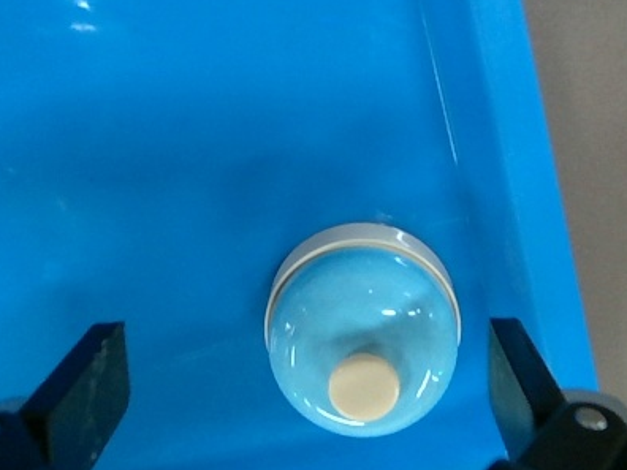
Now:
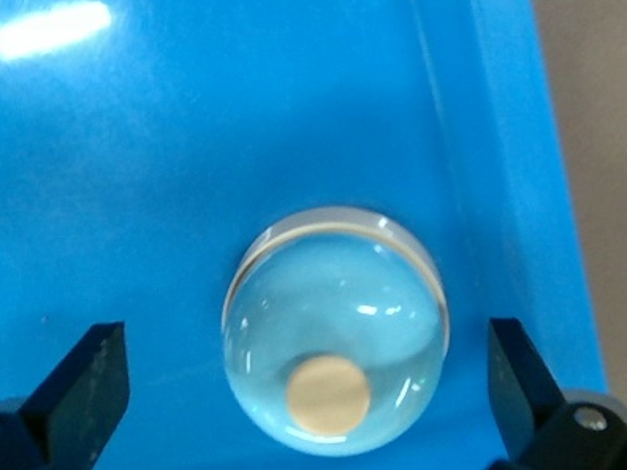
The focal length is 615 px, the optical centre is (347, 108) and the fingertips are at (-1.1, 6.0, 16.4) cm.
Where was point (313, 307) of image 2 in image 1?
[347, 312]
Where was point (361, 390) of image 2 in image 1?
[391, 381]
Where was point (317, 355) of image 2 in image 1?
[352, 353]
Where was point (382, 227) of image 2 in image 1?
[399, 239]
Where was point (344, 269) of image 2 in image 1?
[371, 279]
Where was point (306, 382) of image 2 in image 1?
[344, 375]
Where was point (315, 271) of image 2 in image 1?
[347, 281]
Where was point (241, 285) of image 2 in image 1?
[283, 292]
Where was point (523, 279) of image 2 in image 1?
[521, 276]
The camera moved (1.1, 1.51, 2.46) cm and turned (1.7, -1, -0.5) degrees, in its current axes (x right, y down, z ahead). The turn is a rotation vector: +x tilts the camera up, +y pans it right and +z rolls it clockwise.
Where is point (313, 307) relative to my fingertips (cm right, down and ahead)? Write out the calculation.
In image 1: (347, 312)
Lens distortion: small
Corrected for the turn = (347, 312) rotated by (-1.7, 1, 0.5) degrees = (356, 333)
Shift in x = 356 - 313 = 43 px
Pixels from centre = 356 - 347 = 9 px
Depth = (focal length * move right - pixels from centre * move ahead) / shift = (615 * 1.1 - 9 * 2.46) / 43 = (676.5 - 22.14) / 43 = 654.36 / 43 = 15.2 cm
Right of the camera = (x - centre x) * depth / focal length = (313 - 347) * 15.2 / 615 = -0.8 cm
Down from the camera = (y - centre y) * depth / focal length = (307 - 108) * 15.2 / 615 = 4.9 cm
Offset = (right, down, depth) - fingertips = (-0.8, 4.9, 15.2) - (-1.1, 6.0, 16.4) = (0.3, -1.1, -1.2) cm
Between the fingers? maybe
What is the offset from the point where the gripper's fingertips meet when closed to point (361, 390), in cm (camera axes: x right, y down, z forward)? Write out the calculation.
In image 1: (391, 381)
Lens distortion: small
Corrected for the turn = (391, 381) rotated by (-1.7, 1, 0.5) degrees = (400, 404)
Shift in x = 400 - 361 = 39 px
Pixels from centre = 400 - 347 = 53 px
Depth = (focal length * move right - pixels from centre * move ahead) / shift = (615 * 1.1 - 53 * 2.46) / 39 = (676.5 - 130.38) / 39 = 546.12 / 39 = 14.0 cm
Right of the camera = (x - centre x) * depth / focal length = (361 - 347) * 14.0 / 615 = 0.3 cm
Down from the camera = (y - centre y) * depth / focal length = (390 - 108) * 14.0 / 615 = 6.4 cm
Offset = (right, down, depth) - fingertips = (0.3, 6.4, 14.0) - (-1.1, 6.0, 16.4) = (1.4, 0.4, -2.4) cm
Between the fingers? yes
